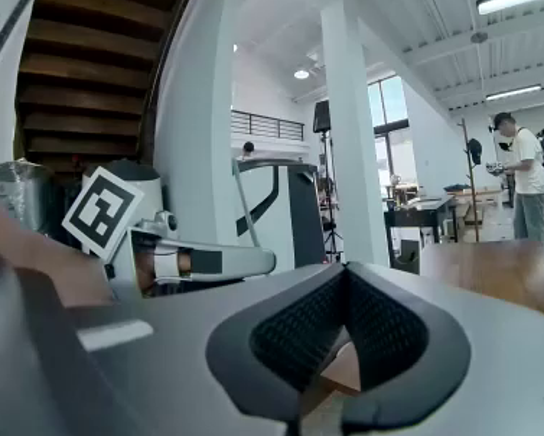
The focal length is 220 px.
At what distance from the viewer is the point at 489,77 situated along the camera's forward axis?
2015 millimetres

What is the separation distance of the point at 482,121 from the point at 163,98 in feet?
19.89

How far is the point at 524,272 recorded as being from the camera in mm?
440

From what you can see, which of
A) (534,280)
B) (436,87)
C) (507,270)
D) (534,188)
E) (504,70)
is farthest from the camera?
(436,87)

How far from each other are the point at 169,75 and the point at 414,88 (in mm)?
3490

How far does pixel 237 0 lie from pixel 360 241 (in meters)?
1.65

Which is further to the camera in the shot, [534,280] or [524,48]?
[524,48]

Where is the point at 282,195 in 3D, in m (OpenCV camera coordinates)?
(0.063, -0.145, 1.465)

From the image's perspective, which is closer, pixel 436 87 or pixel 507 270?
pixel 507 270

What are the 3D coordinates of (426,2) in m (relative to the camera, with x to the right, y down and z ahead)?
(1.358, -2.061, 1.044)

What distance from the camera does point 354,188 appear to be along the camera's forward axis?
1.32 metres

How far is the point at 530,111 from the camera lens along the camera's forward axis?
209.8 centimetres

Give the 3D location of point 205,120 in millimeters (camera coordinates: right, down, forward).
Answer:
(-331, -432, 981)

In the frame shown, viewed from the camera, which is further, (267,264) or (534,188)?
(534,188)

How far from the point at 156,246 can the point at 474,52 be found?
12.811 ft

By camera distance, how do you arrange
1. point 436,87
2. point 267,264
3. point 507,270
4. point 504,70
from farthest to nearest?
point 436,87, point 504,70, point 507,270, point 267,264

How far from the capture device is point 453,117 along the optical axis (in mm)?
3575

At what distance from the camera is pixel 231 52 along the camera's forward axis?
0.92m

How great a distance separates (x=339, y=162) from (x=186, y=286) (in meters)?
1.35

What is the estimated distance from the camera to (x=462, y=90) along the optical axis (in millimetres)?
2552

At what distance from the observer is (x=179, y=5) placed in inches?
45.49

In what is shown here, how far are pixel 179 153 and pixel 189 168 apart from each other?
265 millimetres

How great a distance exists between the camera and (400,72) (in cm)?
212.8
